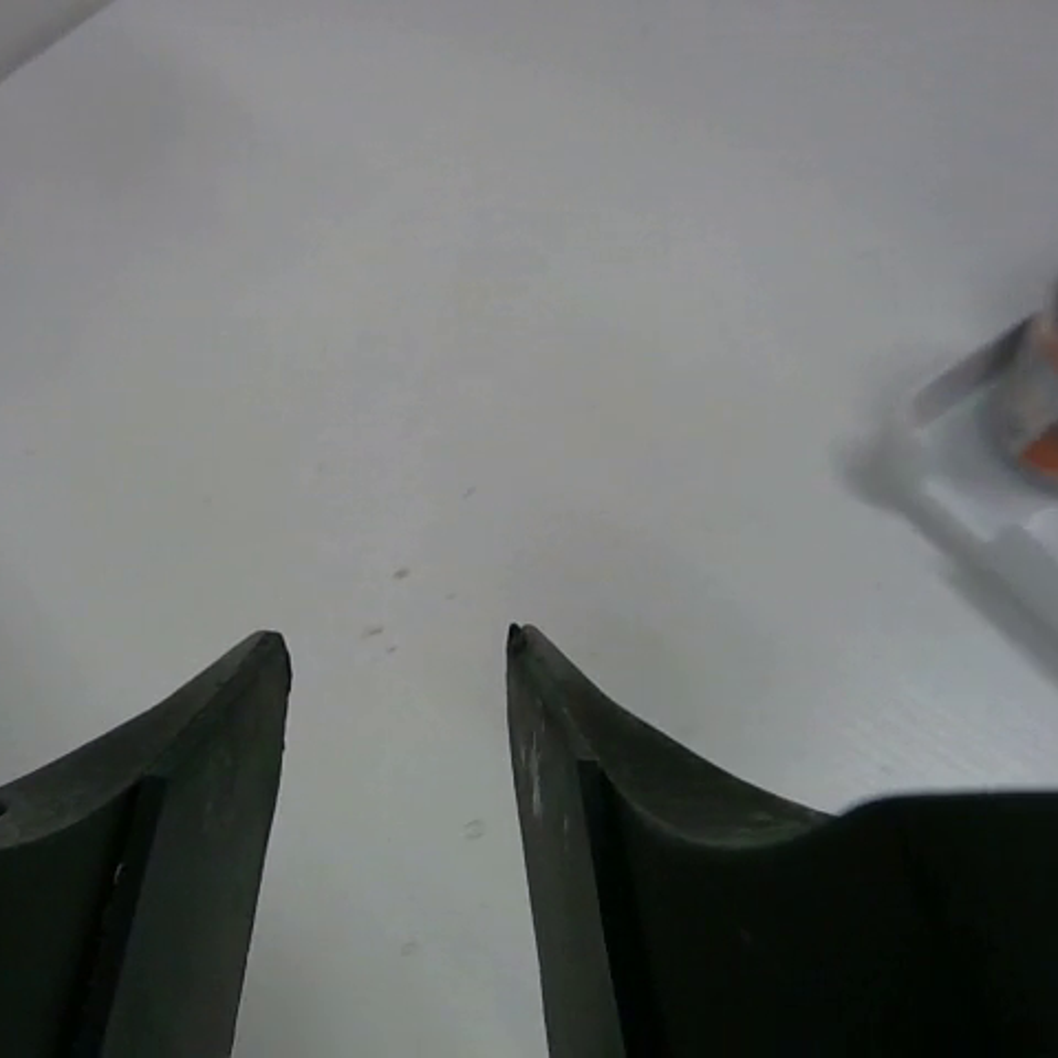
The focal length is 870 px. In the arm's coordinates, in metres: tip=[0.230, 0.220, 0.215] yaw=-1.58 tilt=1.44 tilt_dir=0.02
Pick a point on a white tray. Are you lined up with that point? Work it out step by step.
White tray: pixel (1056, 549)
Spot straight below the gripper: (530, 874)
Gap right in the image ≈ 0.201 m
Gap up in the image ≈ 0.099 m
Image right, in the arm's axes = (cos(yaw), sin(yaw)) = (cos(-1.58), sin(-1.58)) = (-0.009, -1.000)
Image up, in the arm's axes = (-sin(yaw), cos(yaw)) = (1.000, -0.009)
Move = gap right × image right + gap up × image up = 0.201 × (-0.009, -1.000) + 0.099 × (1.000, -0.009) = (0.097, -0.202) m
New position = tip + move = (0.230, 0.220) + (0.097, -0.202) = (0.327, 0.018) m
Distance to move = √(0.097² + (-0.202)²) = 0.224 m
Lined up (within 0.02 m)? 0.224 ≥ 0.02, so no
